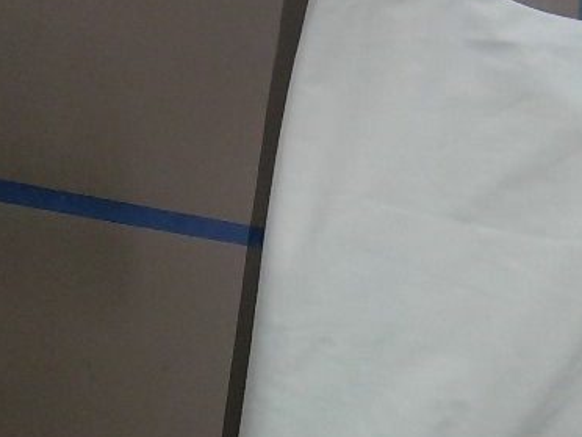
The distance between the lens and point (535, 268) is 0.367 m.
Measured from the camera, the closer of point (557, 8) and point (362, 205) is point (362, 205).
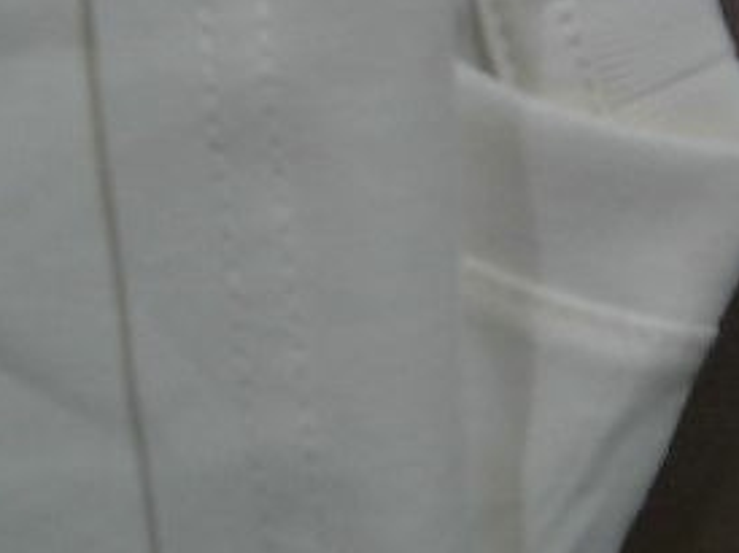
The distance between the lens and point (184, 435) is 0.140 m.
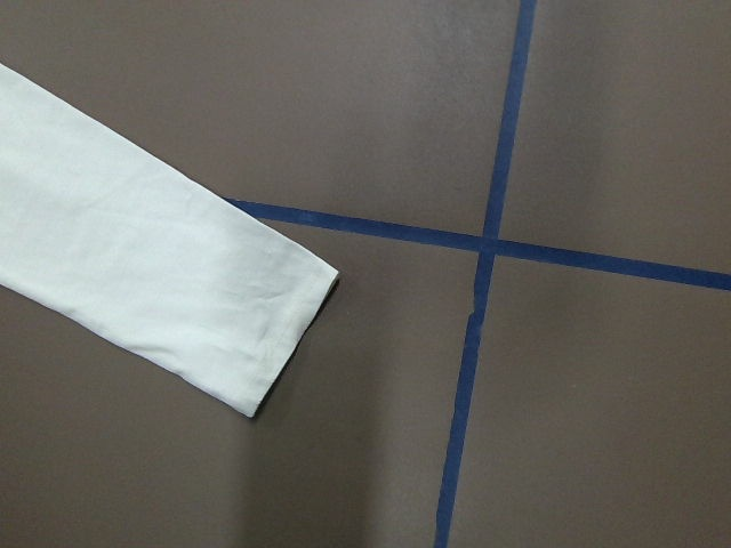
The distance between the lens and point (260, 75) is 0.358 m.
